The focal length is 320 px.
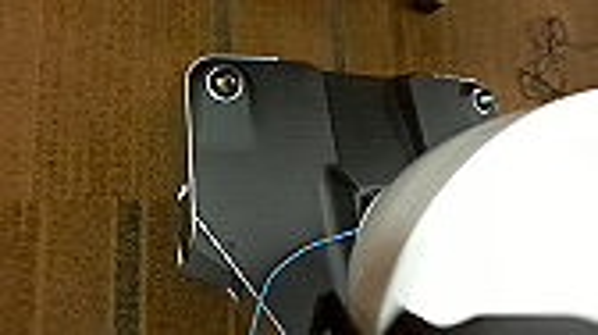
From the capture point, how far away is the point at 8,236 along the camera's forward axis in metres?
0.590

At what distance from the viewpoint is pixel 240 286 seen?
0.418 meters

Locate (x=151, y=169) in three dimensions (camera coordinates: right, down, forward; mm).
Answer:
(-313, 4, 684)

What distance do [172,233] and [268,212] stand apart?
336 millimetres

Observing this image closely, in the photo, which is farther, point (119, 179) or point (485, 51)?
point (485, 51)

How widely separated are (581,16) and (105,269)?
6.624 feet

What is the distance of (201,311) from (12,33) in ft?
2.197

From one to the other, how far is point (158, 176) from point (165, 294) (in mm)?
244

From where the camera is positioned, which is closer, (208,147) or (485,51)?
(208,147)

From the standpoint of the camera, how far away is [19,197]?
60.1cm

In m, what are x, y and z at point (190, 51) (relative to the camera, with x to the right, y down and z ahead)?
(-0.251, -0.268, 0.746)

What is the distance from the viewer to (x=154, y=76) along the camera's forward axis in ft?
2.329

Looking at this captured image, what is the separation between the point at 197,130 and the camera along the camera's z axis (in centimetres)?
45.2

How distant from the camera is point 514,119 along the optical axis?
0.141 meters

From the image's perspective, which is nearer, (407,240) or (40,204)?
(407,240)

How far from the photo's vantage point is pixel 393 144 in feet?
1.927

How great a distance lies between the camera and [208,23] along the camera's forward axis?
2.528 feet

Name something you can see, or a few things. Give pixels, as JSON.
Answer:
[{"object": "white bowl", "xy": [503, 222]}]
